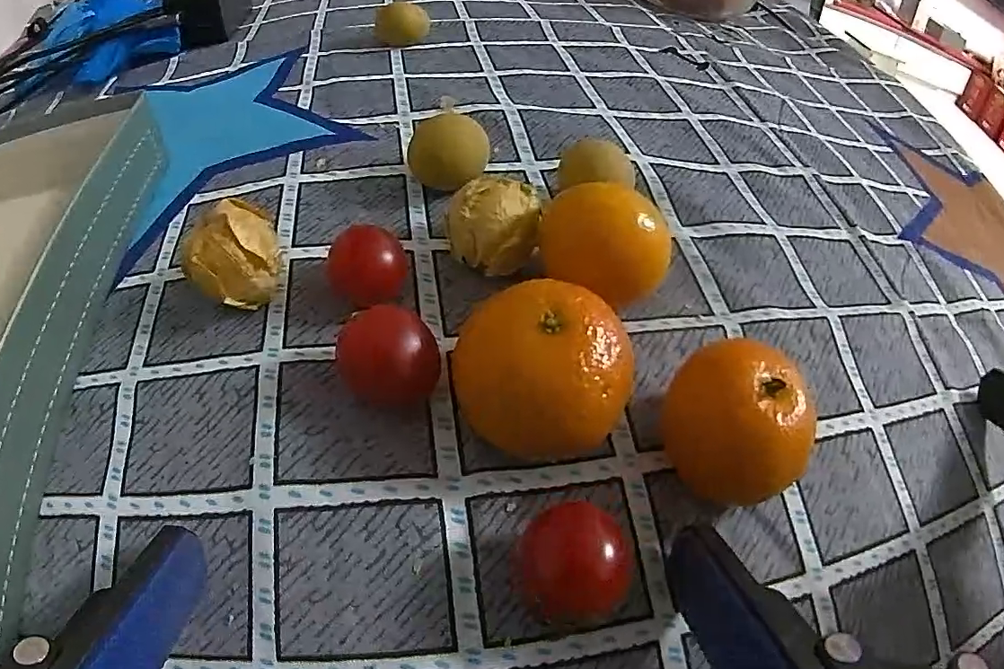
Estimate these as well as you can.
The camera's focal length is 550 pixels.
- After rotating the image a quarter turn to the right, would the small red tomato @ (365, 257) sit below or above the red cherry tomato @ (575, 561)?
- above
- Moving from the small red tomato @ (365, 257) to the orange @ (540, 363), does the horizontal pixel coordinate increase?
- yes
